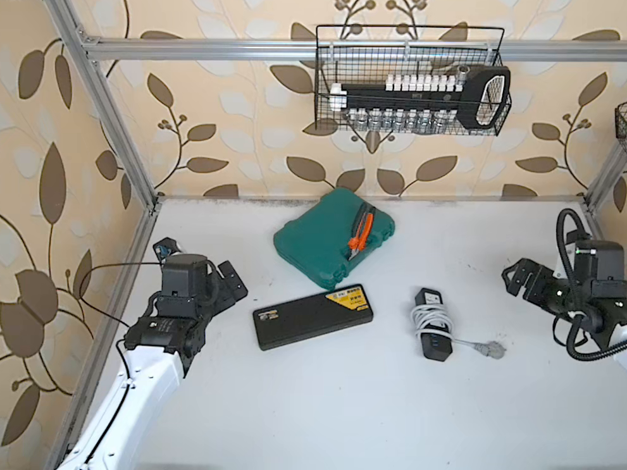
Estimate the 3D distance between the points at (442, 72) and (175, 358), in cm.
75.3
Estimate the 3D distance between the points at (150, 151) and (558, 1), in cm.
95.2
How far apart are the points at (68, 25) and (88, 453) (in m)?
0.82
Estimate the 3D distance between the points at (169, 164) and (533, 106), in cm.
89.1
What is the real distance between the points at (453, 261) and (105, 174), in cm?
84.0
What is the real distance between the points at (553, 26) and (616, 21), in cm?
11.5
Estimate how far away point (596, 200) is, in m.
1.23
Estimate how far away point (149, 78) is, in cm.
101.3
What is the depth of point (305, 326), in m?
0.97
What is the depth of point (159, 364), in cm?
53.2
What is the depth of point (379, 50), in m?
0.93
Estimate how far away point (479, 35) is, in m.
0.92
